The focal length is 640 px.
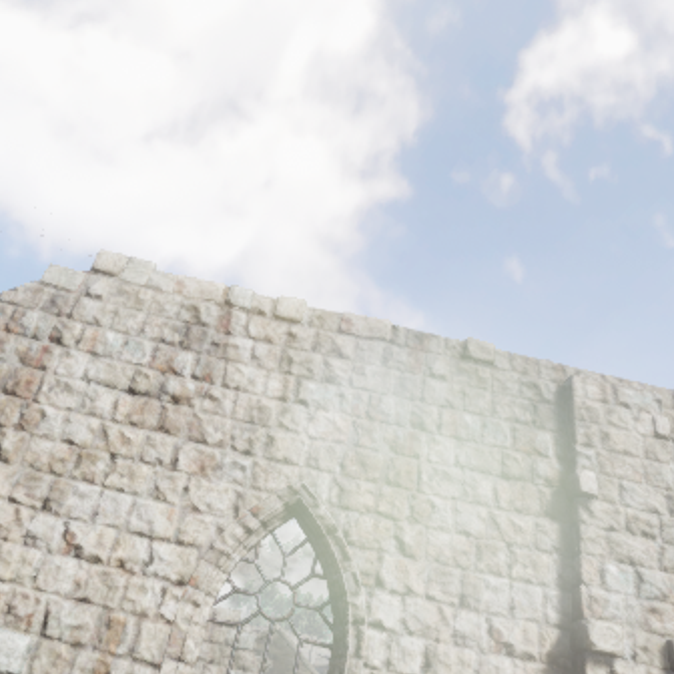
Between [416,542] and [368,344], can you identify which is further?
[368,344]

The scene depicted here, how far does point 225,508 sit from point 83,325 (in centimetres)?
323

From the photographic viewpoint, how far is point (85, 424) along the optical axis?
26.4ft

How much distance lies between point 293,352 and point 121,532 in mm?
3204

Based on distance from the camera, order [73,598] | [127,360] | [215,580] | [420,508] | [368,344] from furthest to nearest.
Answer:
[368,344], [127,360], [420,508], [215,580], [73,598]

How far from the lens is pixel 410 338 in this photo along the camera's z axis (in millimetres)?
9368

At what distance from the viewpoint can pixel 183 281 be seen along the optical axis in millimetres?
9407

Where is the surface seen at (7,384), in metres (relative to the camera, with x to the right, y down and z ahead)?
(-4.22, 0.63, 8.16)

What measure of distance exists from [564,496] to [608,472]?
65 centimetres

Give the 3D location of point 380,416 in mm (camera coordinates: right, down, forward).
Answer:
(573, 1089, 8632)

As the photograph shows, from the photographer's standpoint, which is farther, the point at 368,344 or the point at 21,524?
the point at 368,344

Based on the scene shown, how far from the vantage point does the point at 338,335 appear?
9.24 metres

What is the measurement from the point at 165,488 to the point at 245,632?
9760 millimetres

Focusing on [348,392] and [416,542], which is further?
[348,392]

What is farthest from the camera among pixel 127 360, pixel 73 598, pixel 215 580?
pixel 127 360

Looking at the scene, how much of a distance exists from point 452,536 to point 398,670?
164 cm

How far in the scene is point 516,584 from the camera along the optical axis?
25.3 feet

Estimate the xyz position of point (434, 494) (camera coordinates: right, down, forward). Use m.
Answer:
(1.22, 2.01, 8.14)

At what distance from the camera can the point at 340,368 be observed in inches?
353

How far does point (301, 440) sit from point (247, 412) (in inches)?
31.9

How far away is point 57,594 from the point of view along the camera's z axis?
23.1 feet

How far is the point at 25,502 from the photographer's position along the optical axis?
24.5 ft

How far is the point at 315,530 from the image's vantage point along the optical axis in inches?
313
